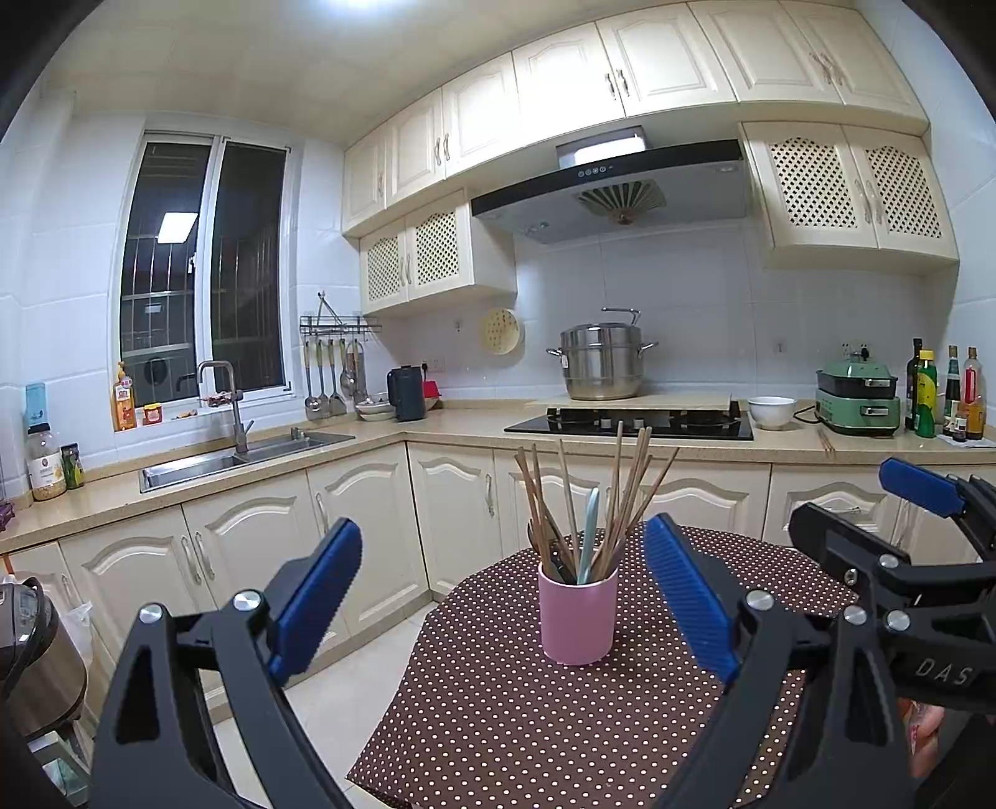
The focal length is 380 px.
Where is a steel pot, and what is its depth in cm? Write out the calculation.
Position in the image: (599, 355)
Edges: (565, 382), (642, 338)
Apparent span = √((642 − 565)² + (382 − 338)²) = 89 px
Actual span ≈ 29.7 cm
Distance from the camera = focal length × actual span / apparent span = 380 × 29.7 / 89 = 126.8 cm
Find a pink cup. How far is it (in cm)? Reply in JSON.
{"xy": [576, 613], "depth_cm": 33.0}
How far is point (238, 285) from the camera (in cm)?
139.5
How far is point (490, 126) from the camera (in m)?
1.156
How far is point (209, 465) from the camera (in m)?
0.996
